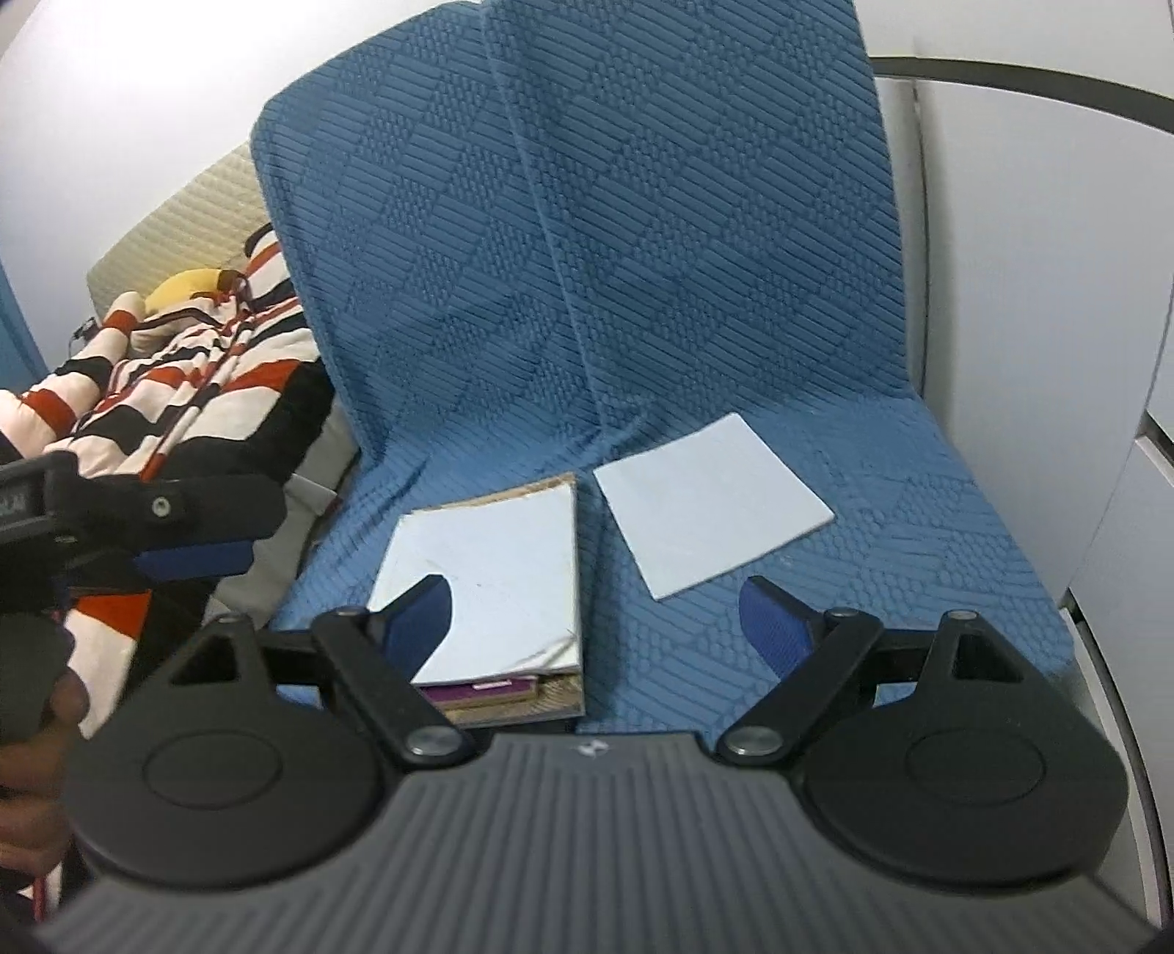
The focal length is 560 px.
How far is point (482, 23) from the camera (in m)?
0.403
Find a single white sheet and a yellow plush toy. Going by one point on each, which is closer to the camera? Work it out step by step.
Single white sheet: pixel (708, 503), depth ≈ 52.4 cm
Yellow plush toy: pixel (191, 282), depth ≈ 127.2 cm
Depths: 52.4 < 127.2
Closer: single white sheet
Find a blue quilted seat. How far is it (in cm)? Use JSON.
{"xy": [916, 514], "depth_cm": 43.8}
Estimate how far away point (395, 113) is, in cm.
49.5
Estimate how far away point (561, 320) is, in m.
0.600
